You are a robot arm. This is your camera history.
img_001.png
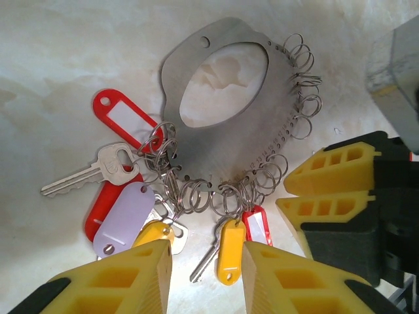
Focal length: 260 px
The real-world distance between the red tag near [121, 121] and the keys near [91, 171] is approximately 3.6 centimeters.
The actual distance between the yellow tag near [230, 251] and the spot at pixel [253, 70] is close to 15.4 centimeters.
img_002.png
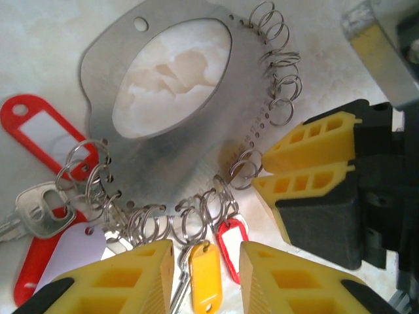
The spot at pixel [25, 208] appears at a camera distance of 11.9 centimeters.
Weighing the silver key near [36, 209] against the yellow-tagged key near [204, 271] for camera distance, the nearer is the silver key.
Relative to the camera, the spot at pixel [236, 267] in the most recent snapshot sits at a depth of 17.6 centimeters.
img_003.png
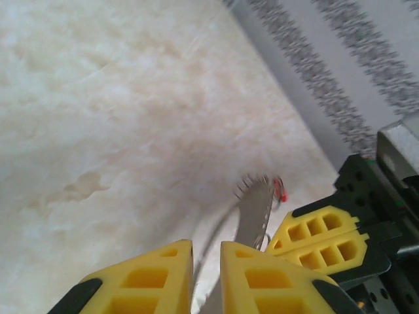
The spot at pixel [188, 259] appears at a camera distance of 7.8 centimeters.
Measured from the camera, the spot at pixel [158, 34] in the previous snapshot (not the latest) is 16.1 centimeters away.
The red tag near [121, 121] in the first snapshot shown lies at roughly 16.1 centimeters from the camera.
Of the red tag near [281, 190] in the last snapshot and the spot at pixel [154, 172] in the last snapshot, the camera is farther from the red tag near [281, 190] in the last snapshot.
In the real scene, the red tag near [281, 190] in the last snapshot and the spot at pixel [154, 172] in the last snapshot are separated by 26.0 centimeters, point to point.
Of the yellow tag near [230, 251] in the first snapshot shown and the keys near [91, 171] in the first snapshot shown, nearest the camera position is the keys.
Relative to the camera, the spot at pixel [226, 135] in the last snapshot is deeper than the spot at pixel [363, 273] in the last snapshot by 32.5 centimeters.
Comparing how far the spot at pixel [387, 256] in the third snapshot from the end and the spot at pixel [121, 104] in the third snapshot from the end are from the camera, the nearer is the spot at pixel [387, 256] in the third snapshot from the end.
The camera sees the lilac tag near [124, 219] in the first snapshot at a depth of 15.6 centimeters.
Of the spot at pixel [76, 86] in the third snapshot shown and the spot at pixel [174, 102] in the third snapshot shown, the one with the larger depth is the spot at pixel [174, 102] in the third snapshot shown.
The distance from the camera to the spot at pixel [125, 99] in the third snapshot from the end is 16.3 centimeters.
